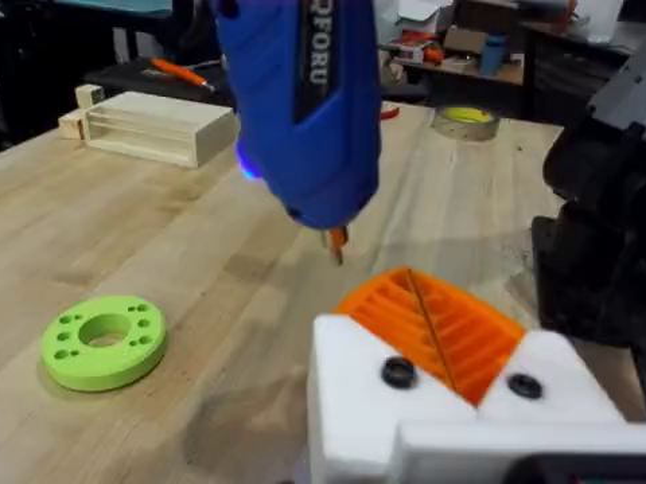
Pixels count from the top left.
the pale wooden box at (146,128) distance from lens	66.9 centimeters
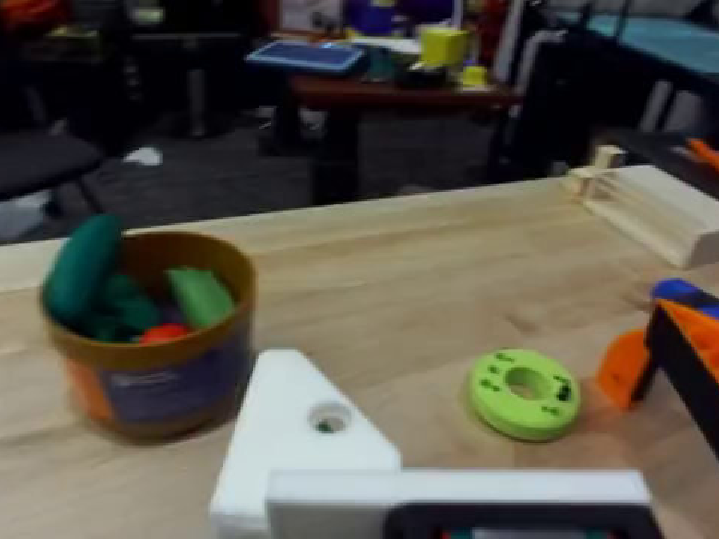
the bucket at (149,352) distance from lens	34.7 centimeters
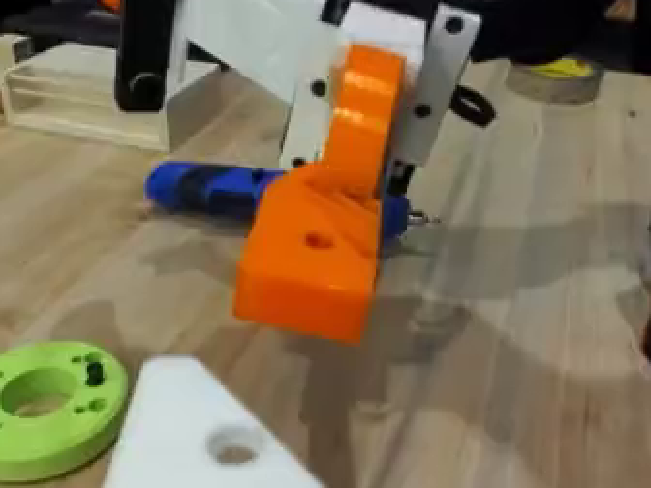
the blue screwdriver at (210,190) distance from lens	53.9 centimeters
